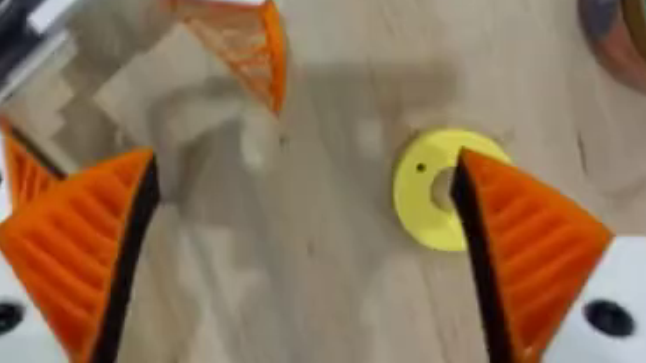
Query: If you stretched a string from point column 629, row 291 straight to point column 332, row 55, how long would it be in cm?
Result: 35
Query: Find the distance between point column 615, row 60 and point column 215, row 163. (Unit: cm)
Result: 29
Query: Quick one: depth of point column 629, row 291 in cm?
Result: 13
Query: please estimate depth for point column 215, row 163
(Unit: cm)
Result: 46
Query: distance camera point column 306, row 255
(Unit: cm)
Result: 48
